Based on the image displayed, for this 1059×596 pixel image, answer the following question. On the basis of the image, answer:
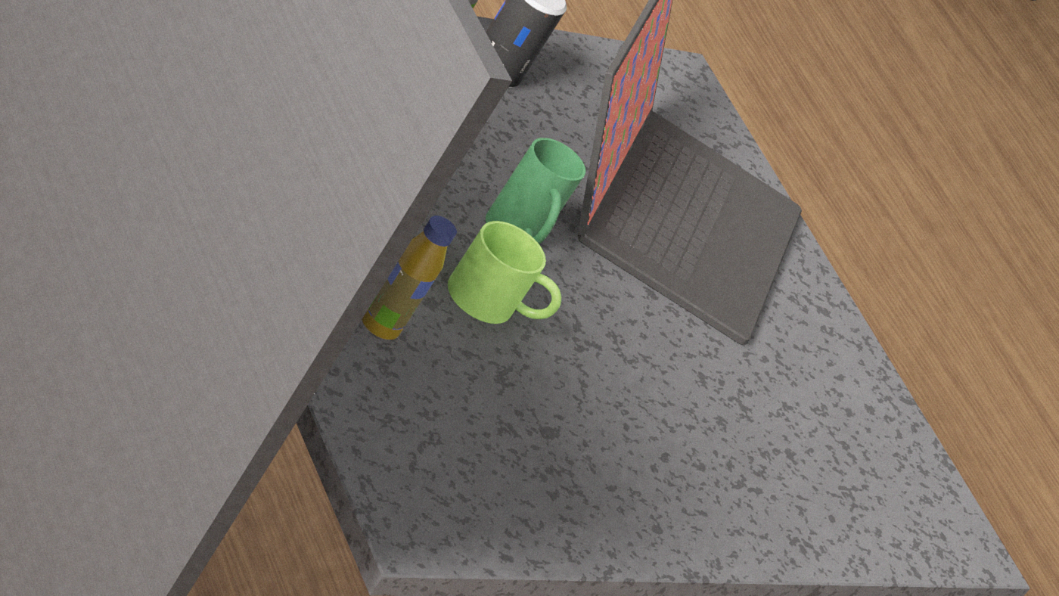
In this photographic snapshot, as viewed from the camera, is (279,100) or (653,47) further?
(653,47)

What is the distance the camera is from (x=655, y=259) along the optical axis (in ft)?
10.008

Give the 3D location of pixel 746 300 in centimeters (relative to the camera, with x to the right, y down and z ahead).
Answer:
(24.7, 0.3, 308.4)

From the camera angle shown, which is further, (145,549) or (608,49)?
(608,49)

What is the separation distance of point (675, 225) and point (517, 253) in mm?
328

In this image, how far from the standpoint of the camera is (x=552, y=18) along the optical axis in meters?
3.124

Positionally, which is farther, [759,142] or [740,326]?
[759,142]

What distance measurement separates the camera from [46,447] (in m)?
2.543

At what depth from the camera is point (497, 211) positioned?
2.945m

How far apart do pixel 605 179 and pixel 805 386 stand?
32.4cm

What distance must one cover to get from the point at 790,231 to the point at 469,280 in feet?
1.901

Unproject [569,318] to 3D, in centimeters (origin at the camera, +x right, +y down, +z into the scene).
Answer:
(4.3, 2.2, 290.8)

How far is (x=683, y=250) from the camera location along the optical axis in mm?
3093

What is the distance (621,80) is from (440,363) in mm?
434

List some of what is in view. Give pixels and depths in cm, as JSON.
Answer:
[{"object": "bottle", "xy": [410, 280], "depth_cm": 267.4}]

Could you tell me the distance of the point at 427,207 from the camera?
2.090m

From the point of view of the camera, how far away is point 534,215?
2.925 m

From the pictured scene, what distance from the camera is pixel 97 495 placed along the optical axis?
2.453 m
